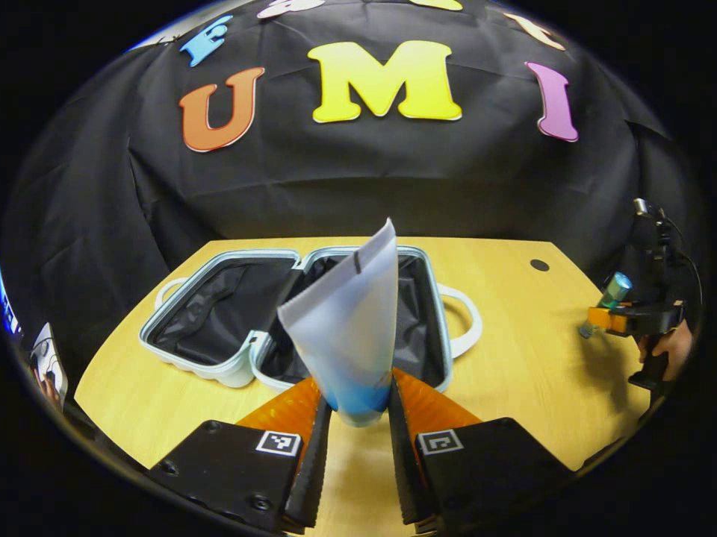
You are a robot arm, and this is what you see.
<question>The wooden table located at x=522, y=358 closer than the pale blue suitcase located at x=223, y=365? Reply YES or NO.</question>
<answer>NO</answer>
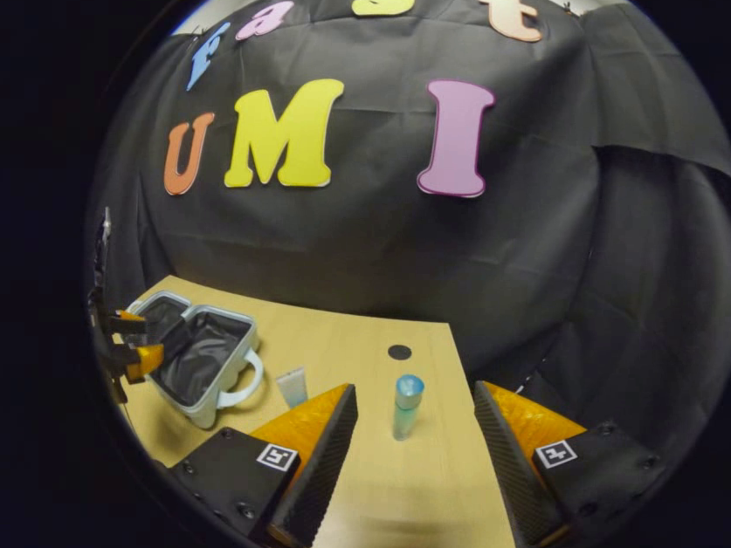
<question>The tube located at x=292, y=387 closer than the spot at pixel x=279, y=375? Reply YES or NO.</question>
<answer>YES</answer>
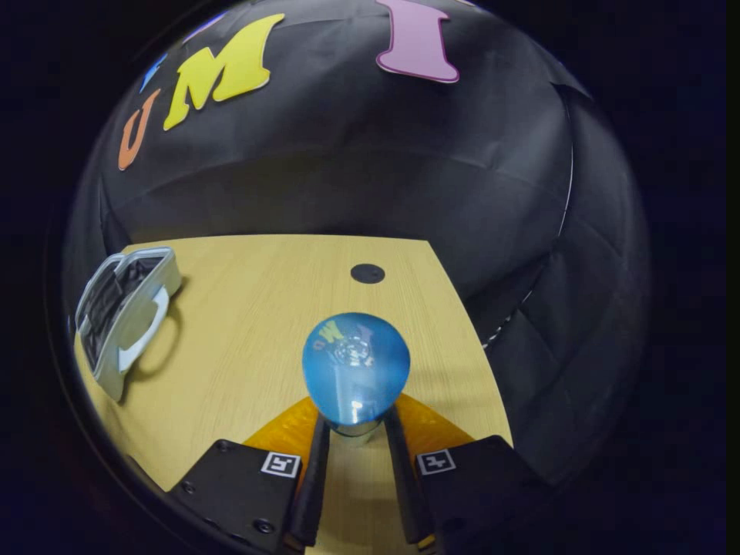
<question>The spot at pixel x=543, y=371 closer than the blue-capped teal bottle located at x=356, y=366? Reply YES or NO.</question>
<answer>NO</answer>
